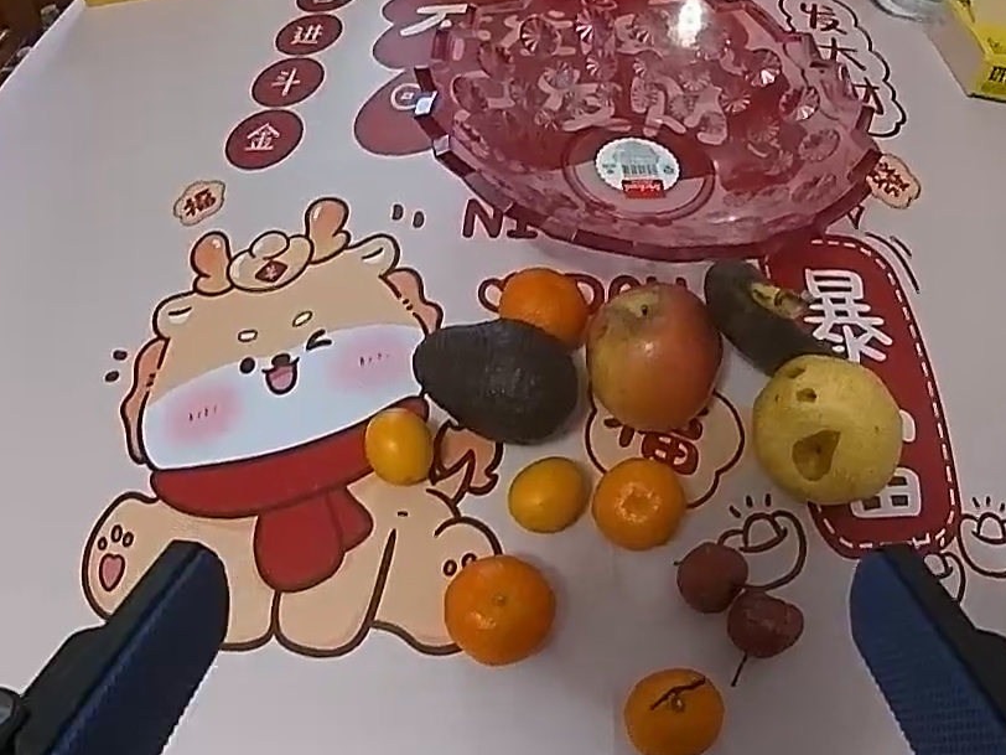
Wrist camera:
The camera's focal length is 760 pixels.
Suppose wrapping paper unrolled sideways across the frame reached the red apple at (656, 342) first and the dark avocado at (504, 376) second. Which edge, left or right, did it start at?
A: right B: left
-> A
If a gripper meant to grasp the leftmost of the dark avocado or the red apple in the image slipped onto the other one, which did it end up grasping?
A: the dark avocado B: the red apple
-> B
